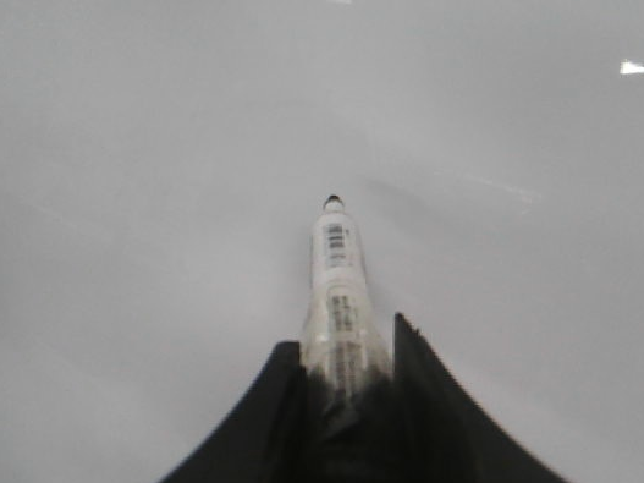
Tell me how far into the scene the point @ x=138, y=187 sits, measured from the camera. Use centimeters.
28.7
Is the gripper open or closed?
It looks closed around the object between its fingers.
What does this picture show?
A dark gripper at the bottom edge is at a white, pen-like object with dark markings and a dark tip, against a plain pale grey surface.
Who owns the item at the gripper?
The photo can't tell.
